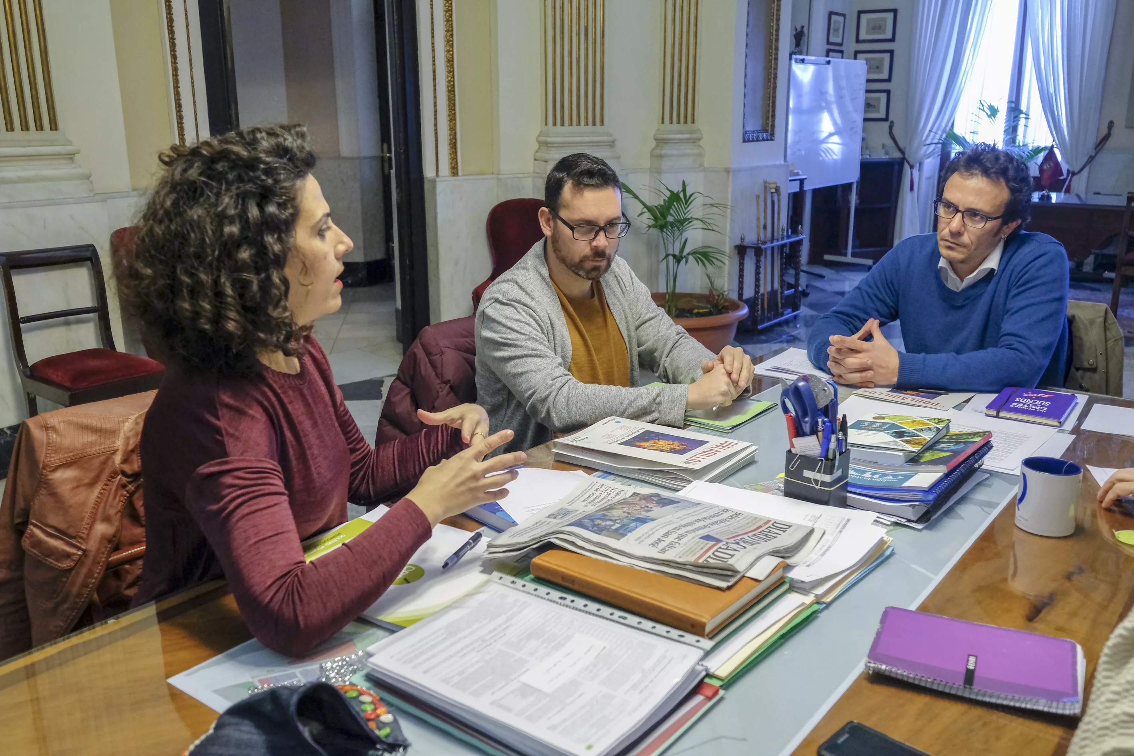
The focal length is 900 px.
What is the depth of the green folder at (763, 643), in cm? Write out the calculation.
Edge pixels: (713, 684), (815, 602)
Physical span ≈ 14.9 cm
Span in the image = √((815 - 713)² + (684 - 602)²) = 131 px
Depth = focal length · physical span / span in the image = 900 · 14.9 / 131 = 102.4 cm
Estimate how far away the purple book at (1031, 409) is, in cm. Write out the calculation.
Edge pixels: (991, 400), (1070, 411)
Physical span ≈ 16.7 cm
Span in the image = √((1070 - 991)² + (411 - 400)²) = 80 px
Depth = focal length · physical span / span in the image = 900 · 16.7 / 80 = 187.9 cm
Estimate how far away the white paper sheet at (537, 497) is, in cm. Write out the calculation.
Edge pixels: (508, 513), (581, 470)
Physical span ≈ 13.8 cm
Span in the image = √((581 - 508)² + (513 - 470)²) = 85 px
Depth = focal length · physical span / span in the image = 900 · 13.8 / 85 = 146.1 cm
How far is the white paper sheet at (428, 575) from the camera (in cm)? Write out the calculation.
Edge pixels: (361, 615), (495, 533)
Physical span ≈ 20.4 cm
Span in the image = √((495 - 361)² + (615 - 533)²) = 157 px
Depth = focal length · physical span / span in the image = 900 · 20.4 / 157 = 116.9 cm
